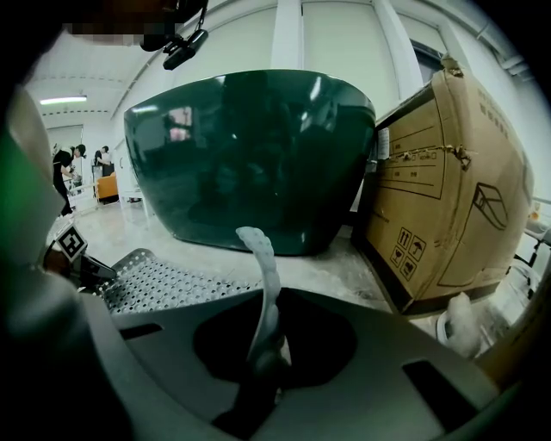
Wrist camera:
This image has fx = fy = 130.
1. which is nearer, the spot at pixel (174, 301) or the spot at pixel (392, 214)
The spot at pixel (174, 301).
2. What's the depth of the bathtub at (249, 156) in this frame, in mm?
277 millimetres.
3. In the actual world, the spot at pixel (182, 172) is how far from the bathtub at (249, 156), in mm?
199 millimetres.
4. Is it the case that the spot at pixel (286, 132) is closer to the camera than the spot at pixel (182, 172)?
Yes.
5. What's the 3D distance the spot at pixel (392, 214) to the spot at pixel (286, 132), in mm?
352 millimetres.
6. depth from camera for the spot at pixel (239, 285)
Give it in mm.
301 millimetres.
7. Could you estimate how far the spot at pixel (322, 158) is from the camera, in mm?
283 millimetres.
